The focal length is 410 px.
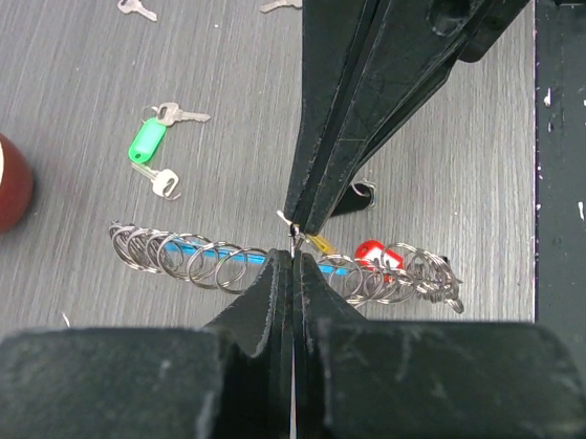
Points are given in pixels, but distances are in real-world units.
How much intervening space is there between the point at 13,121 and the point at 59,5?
0.460 feet

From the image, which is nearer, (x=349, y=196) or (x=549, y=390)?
(x=549, y=390)

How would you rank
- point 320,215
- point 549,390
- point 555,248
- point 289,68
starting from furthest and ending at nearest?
point 289,68 > point 555,248 > point 320,215 > point 549,390

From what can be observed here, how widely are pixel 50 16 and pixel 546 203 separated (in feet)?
1.73

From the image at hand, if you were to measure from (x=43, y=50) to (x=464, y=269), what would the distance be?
0.47 meters

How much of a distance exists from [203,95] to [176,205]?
0.355ft

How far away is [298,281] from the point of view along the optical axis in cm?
11.1

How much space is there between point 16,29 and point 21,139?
0.456 ft

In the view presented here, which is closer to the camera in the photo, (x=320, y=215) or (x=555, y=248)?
(x=320, y=215)

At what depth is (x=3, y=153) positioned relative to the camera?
13.37 inches

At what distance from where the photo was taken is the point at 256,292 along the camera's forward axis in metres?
0.10

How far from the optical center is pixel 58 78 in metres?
0.43

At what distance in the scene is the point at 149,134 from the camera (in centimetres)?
38.3

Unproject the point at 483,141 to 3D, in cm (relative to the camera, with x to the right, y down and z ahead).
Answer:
(15.4, -6.3, 32.7)

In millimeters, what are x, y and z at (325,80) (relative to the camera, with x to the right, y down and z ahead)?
(9, -37, 108)

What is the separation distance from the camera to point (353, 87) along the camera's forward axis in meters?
0.11

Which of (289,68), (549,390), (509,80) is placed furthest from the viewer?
(289,68)

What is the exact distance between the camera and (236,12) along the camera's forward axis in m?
0.40

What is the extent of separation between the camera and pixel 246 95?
1.238 ft

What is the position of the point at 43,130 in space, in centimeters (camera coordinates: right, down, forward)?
(-25.2, -9.0, 41.4)

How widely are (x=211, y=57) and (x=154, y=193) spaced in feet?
0.47

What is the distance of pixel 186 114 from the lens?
0.38m

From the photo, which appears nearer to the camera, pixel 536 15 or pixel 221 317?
pixel 221 317
